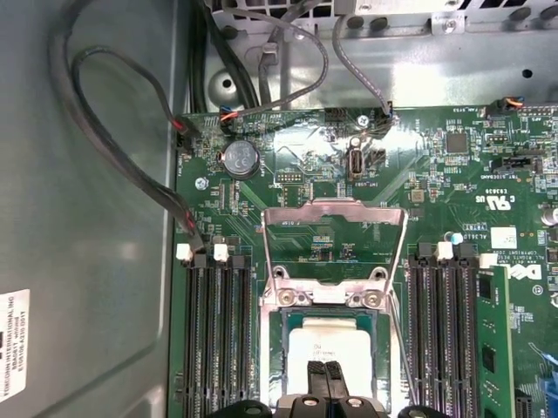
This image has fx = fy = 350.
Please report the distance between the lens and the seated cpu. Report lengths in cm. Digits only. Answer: 18.1
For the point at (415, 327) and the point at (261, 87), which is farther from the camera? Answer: point at (261, 87)
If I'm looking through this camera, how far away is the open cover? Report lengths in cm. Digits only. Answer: 18.6
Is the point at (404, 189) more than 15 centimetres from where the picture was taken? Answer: yes
